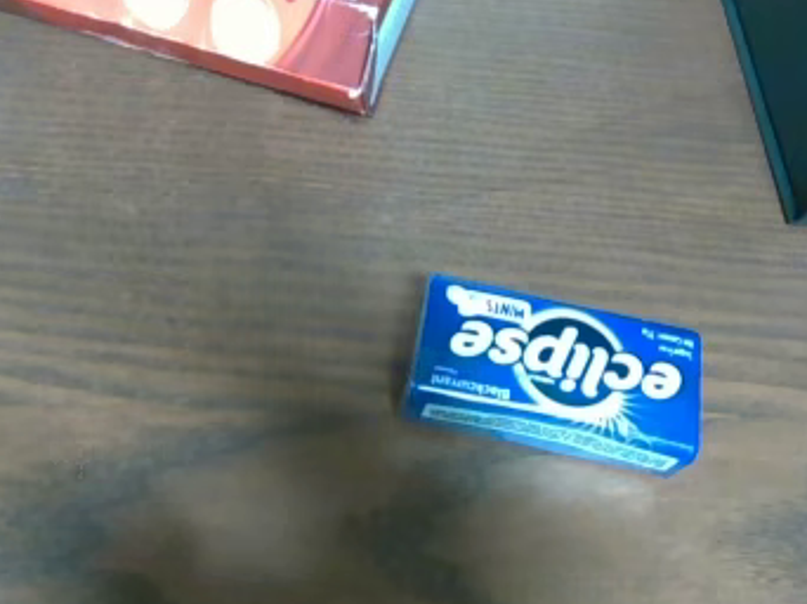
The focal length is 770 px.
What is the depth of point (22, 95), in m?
0.249
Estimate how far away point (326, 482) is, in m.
0.206
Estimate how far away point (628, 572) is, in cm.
20.2
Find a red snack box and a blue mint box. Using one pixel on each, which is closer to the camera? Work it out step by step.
Red snack box: at (296, 29), depth ≈ 22.7 cm
Blue mint box: at (562, 378), depth ≈ 19.8 cm
Comparison: 19.8 < 22.7
Closer to the camera: blue mint box
